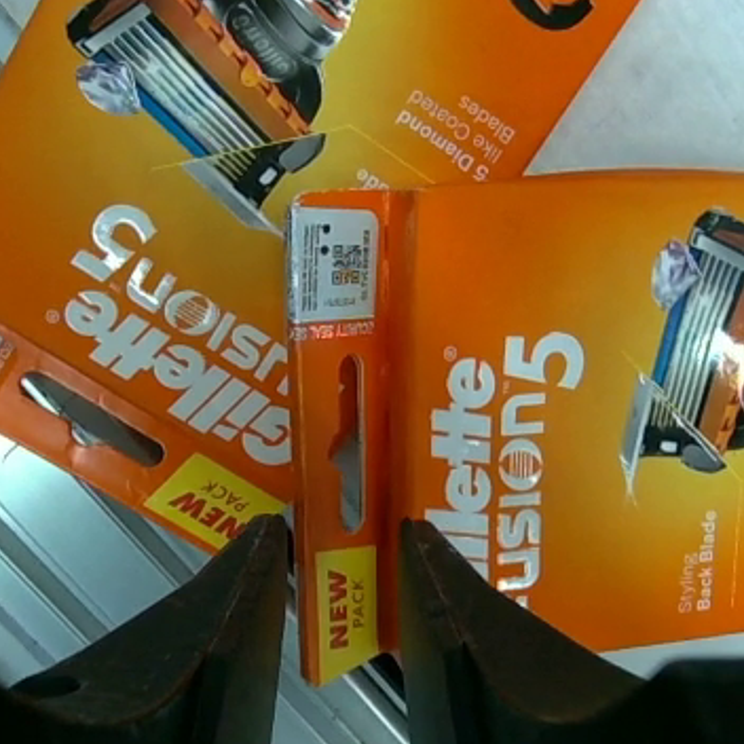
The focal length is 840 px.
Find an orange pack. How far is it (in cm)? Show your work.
Pixel: (692, 404)
Edge pixels: (645, 174), (679, 640)
Span in pixels = sqrt((679 - 645)^2 + (640 - 174)^2) = 467 px
Real span: about 10.0 cm
Depth = focal length * real span / span in pixels = 840 * 10.0 / 467 = 18.0 cm
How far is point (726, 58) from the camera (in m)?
0.194
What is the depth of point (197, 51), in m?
0.165
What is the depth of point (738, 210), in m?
0.162
